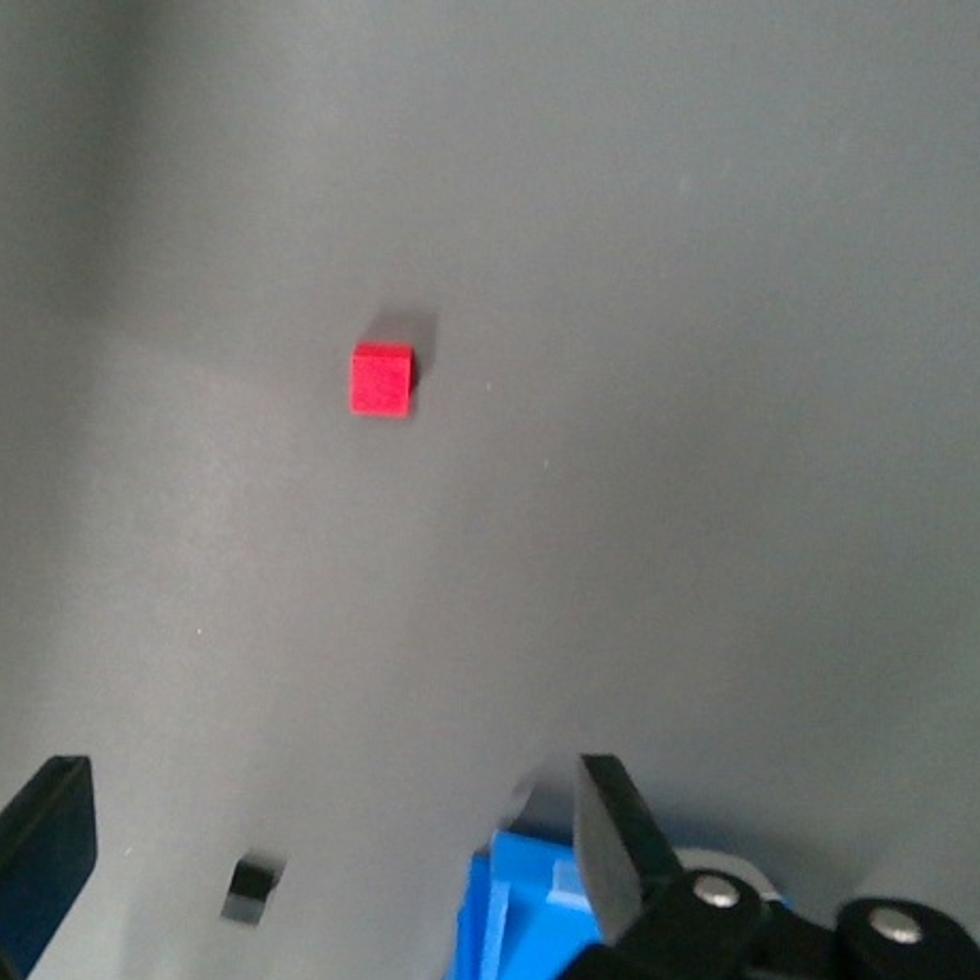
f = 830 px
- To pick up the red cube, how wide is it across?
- 1.5 inches.
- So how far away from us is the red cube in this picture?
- 20.4 inches.
